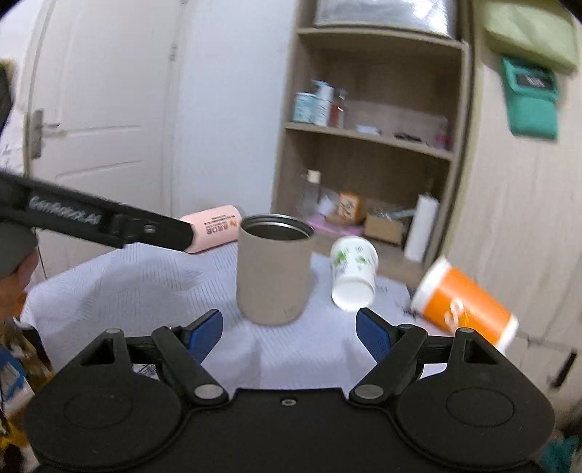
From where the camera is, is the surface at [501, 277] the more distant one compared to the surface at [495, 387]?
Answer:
yes
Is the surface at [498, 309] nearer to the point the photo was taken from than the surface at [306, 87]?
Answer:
yes
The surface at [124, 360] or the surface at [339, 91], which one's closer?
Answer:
It's the surface at [124, 360].
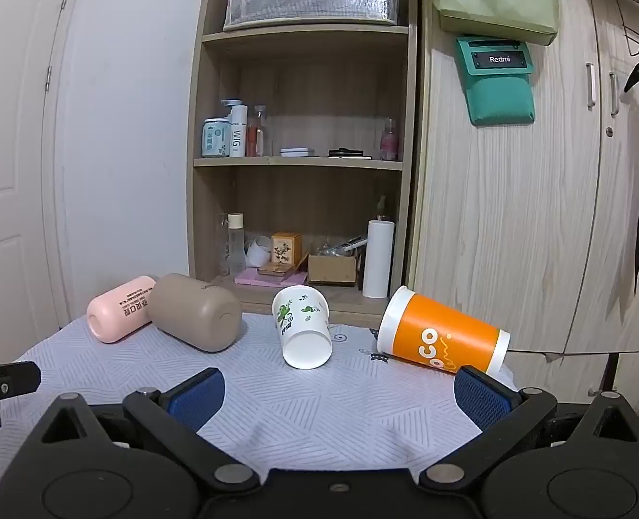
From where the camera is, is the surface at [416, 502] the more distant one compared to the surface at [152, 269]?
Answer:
no
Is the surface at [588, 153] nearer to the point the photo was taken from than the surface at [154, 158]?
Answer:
yes
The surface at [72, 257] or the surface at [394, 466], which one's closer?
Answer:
It's the surface at [394, 466].
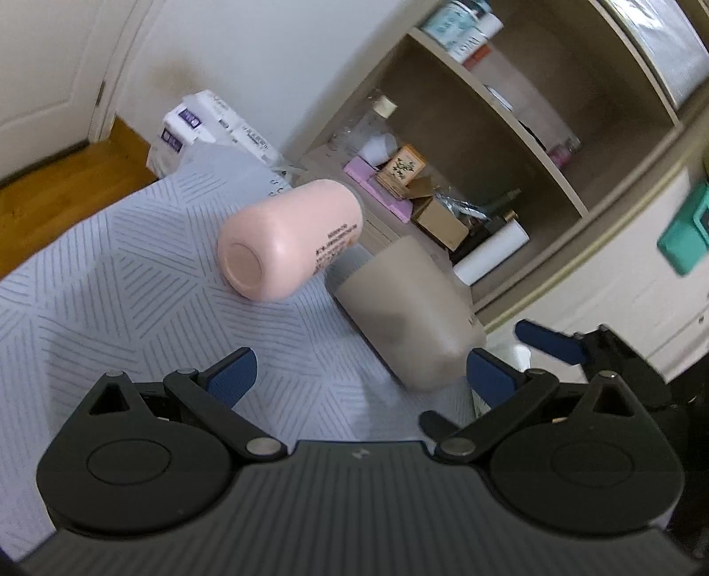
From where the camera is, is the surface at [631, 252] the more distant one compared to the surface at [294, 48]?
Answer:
no
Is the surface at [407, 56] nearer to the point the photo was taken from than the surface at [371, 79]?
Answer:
no
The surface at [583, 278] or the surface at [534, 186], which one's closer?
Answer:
It's the surface at [583, 278].
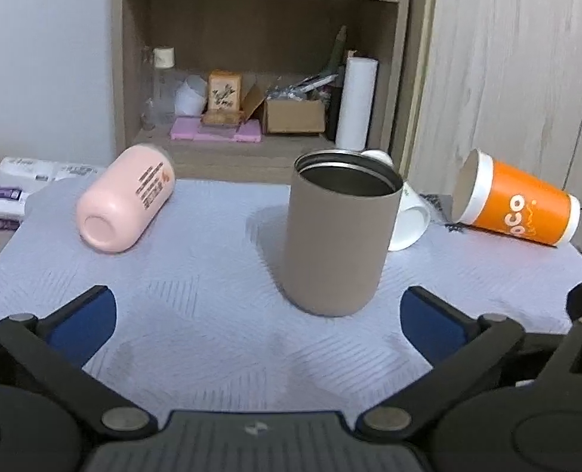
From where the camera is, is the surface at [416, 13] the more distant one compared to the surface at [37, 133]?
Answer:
no
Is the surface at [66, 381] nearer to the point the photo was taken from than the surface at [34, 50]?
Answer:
yes
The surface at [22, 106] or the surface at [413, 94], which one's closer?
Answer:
It's the surface at [413, 94].
